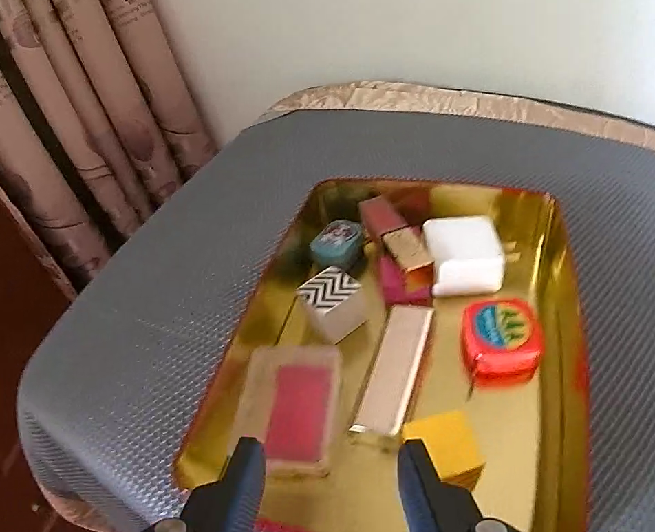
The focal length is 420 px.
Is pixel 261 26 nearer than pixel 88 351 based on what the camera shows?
No

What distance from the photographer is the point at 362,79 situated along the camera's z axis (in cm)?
62.8

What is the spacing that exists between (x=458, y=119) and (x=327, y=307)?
13.99 inches

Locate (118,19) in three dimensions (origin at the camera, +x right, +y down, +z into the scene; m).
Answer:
(-0.372, -0.466, 0.608)

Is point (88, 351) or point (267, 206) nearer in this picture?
point (88, 351)

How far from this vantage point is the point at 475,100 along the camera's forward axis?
1.679ft

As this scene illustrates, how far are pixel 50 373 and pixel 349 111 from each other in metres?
0.476

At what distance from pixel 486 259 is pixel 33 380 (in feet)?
1.329

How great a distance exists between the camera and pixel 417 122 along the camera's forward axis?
19.56 inches

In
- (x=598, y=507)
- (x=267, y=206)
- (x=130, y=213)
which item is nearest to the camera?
(x=598, y=507)

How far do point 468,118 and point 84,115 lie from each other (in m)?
0.621

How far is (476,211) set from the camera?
0.976 feet

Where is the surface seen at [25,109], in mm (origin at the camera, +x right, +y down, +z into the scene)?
(-500, -286, 542)

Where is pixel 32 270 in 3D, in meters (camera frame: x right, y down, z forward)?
(-0.611, -0.016, 0.725)

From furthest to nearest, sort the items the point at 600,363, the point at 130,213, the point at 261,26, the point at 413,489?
the point at 130,213
the point at 261,26
the point at 600,363
the point at 413,489

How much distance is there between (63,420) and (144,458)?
0.105 meters

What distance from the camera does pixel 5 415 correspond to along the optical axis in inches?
27.29

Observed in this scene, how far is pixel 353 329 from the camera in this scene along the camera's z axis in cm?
27.2

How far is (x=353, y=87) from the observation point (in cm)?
59.3

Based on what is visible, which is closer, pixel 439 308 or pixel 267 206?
pixel 439 308

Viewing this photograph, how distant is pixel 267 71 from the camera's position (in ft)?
2.264

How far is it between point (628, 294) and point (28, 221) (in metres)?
0.827

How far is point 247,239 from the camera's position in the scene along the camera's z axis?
1.250 feet
